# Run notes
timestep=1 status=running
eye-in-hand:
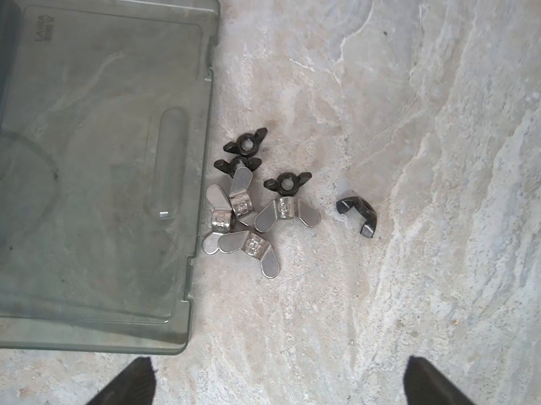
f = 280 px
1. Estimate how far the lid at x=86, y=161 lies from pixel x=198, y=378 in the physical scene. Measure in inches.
8.2 in
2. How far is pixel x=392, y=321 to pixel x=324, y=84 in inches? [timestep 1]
8.1 in
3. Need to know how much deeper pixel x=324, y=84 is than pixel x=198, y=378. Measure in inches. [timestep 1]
1.5 in
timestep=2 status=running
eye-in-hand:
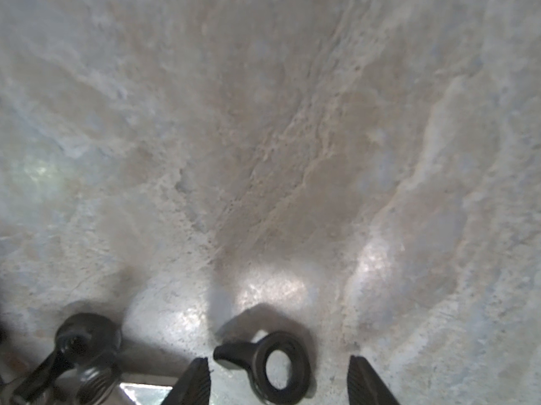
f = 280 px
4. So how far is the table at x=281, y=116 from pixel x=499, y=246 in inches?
2.9 in
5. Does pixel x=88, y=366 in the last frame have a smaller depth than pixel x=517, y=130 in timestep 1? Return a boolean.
True
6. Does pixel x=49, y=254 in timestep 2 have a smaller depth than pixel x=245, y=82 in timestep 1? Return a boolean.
True
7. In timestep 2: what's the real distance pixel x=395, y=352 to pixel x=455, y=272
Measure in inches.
1.4 in
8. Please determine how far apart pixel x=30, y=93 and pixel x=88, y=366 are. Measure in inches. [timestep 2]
3.3 in
